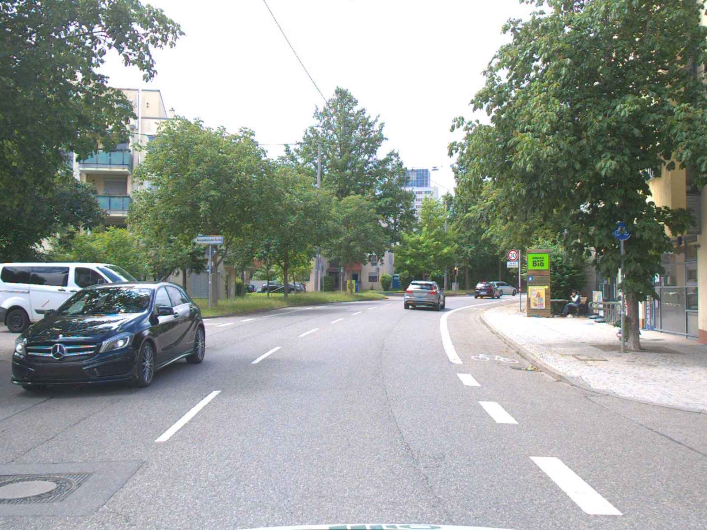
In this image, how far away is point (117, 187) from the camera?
50.2m

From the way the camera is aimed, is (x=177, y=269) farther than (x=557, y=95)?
Yes

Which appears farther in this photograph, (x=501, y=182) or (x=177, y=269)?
(x=177, y=269)

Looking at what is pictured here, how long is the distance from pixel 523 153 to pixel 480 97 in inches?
94.3

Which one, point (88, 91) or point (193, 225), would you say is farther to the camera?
point (193, 225)

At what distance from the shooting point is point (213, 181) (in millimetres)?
31225

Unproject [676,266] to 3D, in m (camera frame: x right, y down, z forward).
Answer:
(10.97, 0.06, 24.35)

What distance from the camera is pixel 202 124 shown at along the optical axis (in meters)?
33.2

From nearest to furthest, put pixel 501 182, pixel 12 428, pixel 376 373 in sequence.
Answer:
pixel 12 428, pixel 376 373, pixel 501 182

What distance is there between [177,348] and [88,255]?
27.1 meters

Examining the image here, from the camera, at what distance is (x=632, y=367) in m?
14.7

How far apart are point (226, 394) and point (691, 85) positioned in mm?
11935

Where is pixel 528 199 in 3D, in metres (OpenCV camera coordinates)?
(4.08, -1.46, 16.69)

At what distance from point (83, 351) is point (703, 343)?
629 inches

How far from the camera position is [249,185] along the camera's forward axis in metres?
33.8

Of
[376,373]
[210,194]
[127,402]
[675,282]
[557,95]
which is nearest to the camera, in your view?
[127,402]

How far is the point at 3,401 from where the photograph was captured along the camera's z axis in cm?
955

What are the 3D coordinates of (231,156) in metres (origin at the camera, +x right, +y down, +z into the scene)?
(-5.66, -4.80, 32.92)

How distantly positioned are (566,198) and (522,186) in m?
1.03

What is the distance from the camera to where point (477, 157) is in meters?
19.3

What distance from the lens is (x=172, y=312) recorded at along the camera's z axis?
1099cm

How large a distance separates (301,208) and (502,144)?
27.8 metres

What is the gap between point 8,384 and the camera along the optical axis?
1131 cm
